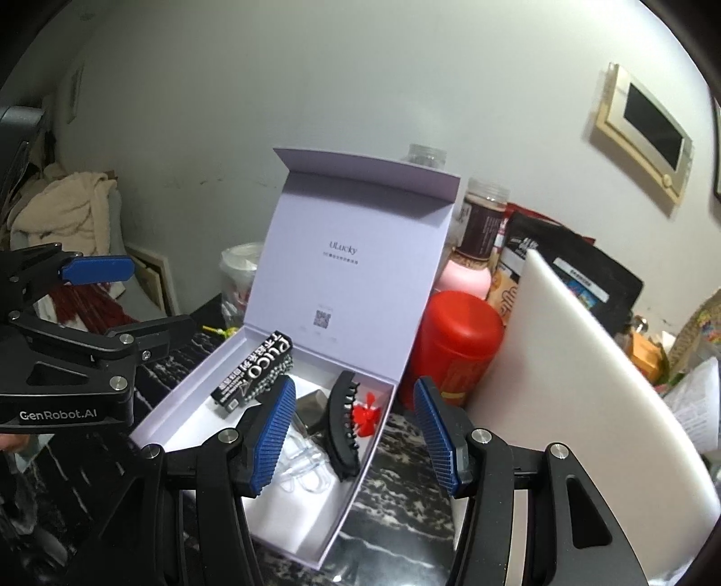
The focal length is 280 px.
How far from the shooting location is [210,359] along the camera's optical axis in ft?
1.018

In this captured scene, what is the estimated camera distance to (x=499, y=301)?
338mm

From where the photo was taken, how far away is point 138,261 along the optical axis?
0.843 m

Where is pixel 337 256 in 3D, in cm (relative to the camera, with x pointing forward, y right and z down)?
(33.0, -2.1, -6.2)

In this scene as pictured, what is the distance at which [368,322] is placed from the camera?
0.323 m

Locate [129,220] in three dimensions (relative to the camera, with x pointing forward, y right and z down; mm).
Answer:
(794, -905, -351)

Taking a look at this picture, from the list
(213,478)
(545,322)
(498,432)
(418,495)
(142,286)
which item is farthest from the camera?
(142,286)

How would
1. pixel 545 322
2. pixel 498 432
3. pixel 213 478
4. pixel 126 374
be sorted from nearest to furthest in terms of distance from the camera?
pixel 213 478
pixel 126 374
pixel 545 322
pixel 498 432

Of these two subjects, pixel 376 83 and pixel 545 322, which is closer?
pixel 545 322

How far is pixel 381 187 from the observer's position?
1.037 feet

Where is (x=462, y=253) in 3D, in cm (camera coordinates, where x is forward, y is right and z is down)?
(34.9, 14.4, -7.4)

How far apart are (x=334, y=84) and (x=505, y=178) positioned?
34.1cm

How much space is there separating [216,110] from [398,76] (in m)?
0.432

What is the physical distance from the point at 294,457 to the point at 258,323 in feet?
0.600

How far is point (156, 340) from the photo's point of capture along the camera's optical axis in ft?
0.344

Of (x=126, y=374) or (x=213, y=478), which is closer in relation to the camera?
(x=213, y=478)

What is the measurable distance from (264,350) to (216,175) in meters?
0.503

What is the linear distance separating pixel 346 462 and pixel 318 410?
72mm

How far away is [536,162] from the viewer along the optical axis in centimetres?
32.8

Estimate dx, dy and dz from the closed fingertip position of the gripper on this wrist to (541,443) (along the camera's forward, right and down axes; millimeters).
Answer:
(25, 138, 64)

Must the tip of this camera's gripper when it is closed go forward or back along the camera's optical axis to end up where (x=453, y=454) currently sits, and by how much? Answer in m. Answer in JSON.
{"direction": "back", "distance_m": 0.058}

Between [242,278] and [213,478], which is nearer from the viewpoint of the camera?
[213,478]

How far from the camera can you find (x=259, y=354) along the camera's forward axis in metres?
0.310

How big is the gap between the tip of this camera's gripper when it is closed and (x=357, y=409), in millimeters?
203

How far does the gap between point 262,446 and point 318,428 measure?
0.236 meters

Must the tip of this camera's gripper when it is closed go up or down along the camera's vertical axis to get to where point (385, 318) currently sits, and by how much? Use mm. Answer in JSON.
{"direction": "up", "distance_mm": 24}

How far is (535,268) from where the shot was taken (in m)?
0.214
